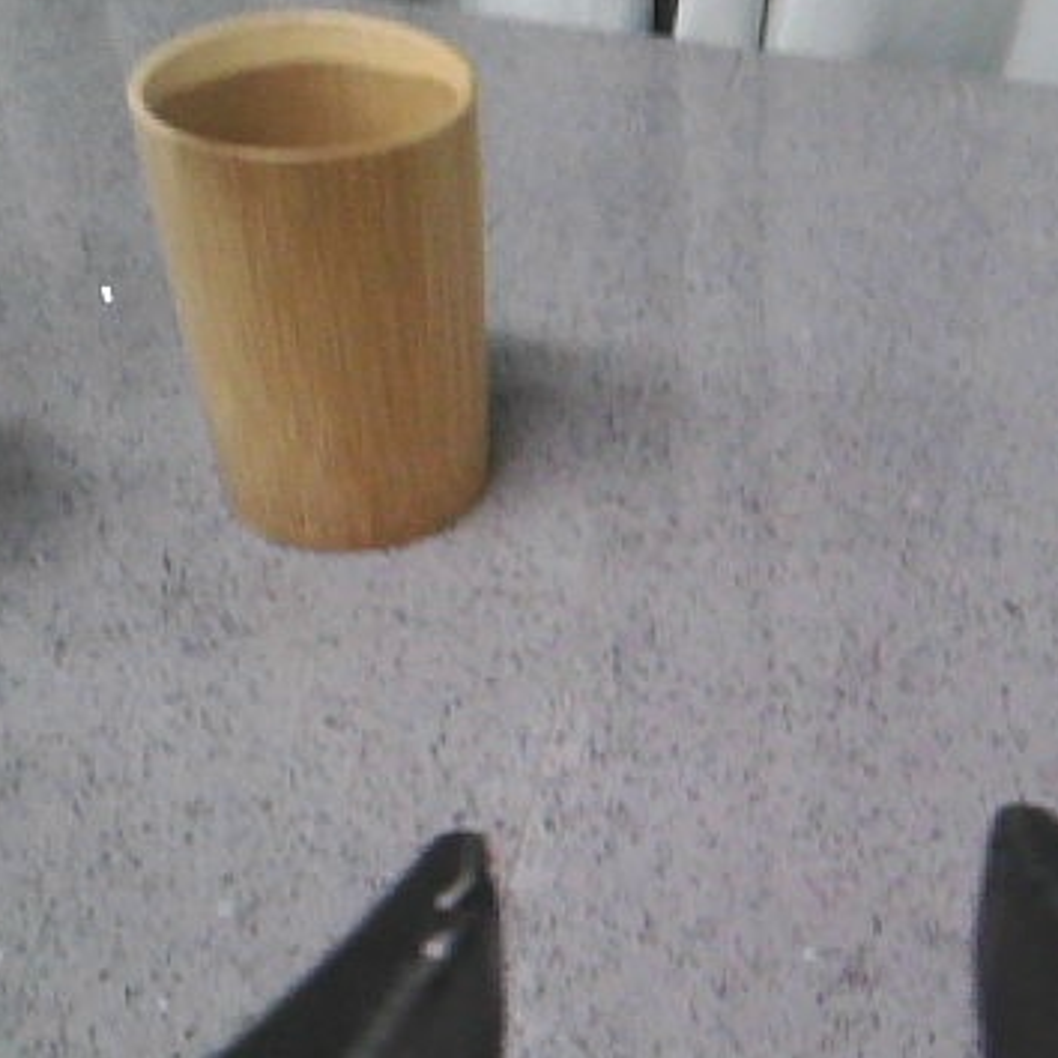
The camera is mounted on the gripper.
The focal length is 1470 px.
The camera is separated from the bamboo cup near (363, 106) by 0.398 meters.
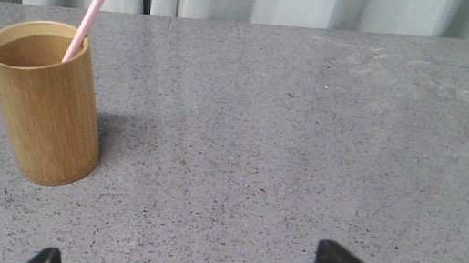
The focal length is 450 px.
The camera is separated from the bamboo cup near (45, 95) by 0.350 meters.
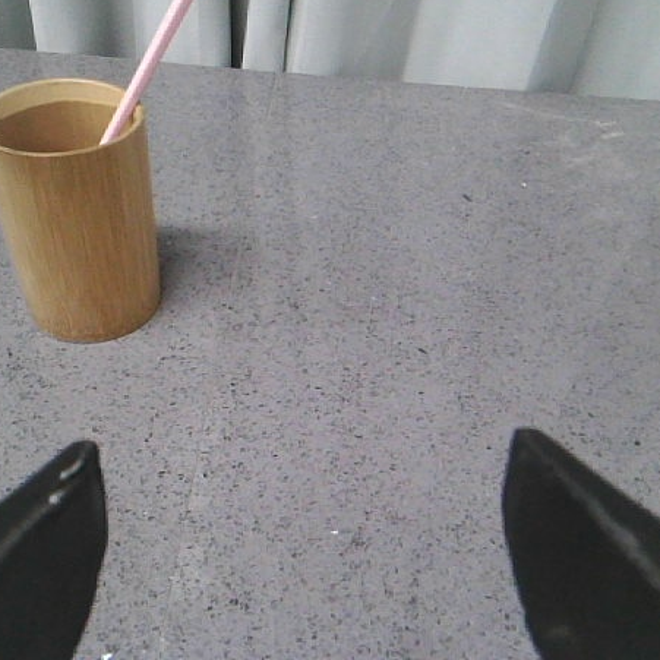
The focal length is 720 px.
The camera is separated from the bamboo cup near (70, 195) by 0.348 meters.
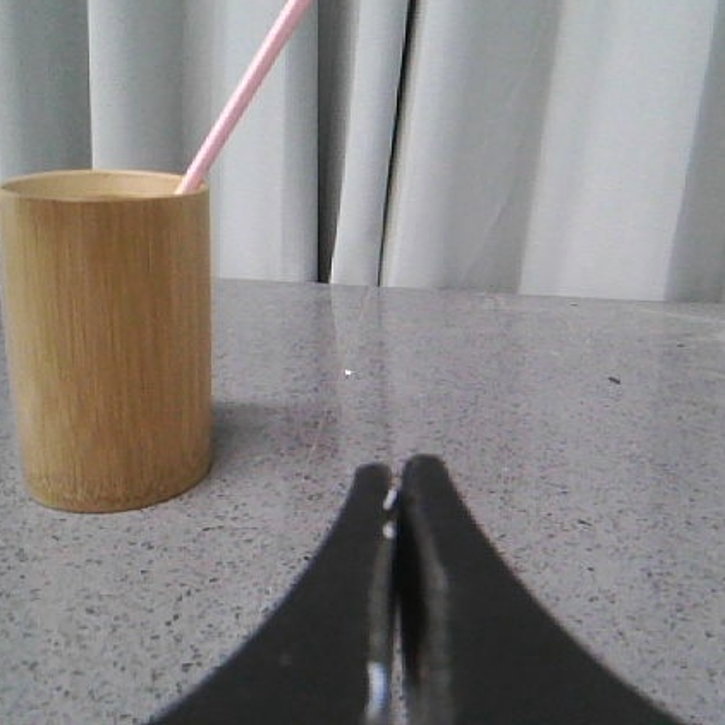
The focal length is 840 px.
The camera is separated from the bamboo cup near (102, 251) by 0.313 meters.
